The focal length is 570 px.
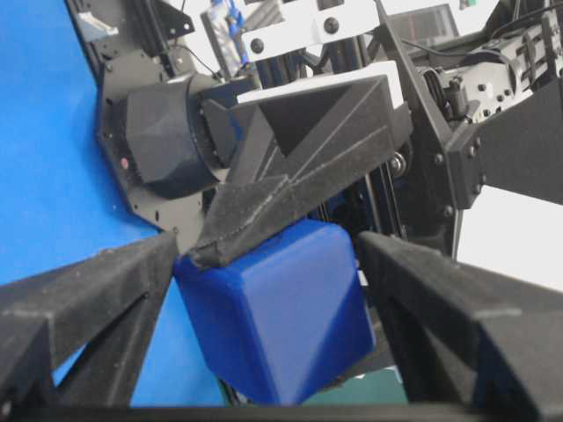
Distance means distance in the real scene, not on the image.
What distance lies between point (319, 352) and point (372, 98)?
0.09 metres

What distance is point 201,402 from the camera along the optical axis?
0.66 meters

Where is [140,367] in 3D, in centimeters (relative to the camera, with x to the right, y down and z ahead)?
(-3.1, 3.4, 13.0)

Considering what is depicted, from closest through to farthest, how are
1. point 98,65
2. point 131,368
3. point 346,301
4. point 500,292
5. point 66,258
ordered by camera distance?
point 500,292
point 131,368
point 346,301
point 66,258
point 98,65

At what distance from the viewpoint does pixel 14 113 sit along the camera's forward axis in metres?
0.47

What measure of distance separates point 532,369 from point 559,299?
0.069 feet

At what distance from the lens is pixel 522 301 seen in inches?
3.69

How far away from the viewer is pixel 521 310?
89mm

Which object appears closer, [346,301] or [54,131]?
[346,301]

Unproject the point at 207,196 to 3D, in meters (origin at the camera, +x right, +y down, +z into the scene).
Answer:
(-0.094, -0.030, 0.764)

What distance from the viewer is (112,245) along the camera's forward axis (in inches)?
22.19

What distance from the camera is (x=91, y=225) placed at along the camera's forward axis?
0.54 metres

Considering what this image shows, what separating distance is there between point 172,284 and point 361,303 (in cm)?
50.8

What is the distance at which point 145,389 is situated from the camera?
56.8 cm

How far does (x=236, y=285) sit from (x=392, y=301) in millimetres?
37

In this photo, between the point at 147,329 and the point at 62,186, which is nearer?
the point at 147,329

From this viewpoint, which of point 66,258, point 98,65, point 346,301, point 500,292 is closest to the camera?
point 500,292

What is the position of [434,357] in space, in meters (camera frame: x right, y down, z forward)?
(0.034, 0.030, 0.122)

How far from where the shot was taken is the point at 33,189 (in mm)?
478

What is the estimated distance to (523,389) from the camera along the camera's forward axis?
7.7cm

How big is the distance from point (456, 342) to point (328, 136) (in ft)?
0.30

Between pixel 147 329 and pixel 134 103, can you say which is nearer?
pixel 147 329

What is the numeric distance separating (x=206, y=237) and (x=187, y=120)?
446 millimetres
